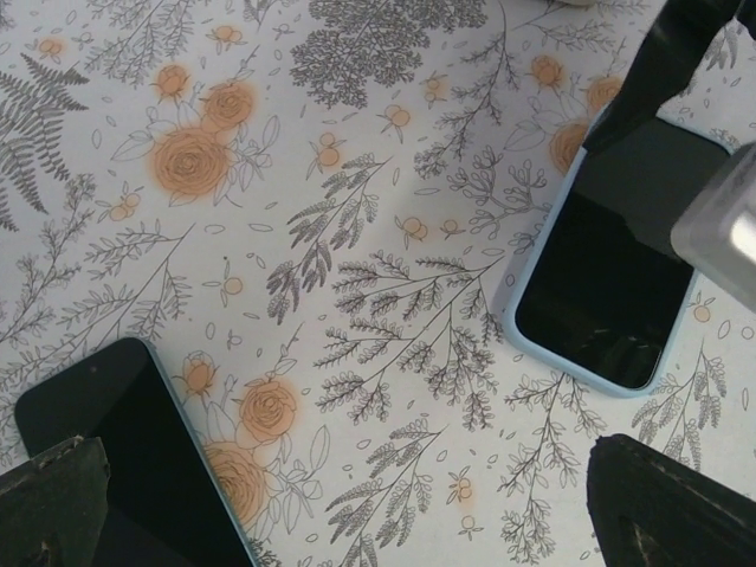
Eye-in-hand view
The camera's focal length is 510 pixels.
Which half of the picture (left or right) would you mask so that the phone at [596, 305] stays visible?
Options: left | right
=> left
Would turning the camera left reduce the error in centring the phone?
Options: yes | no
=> no
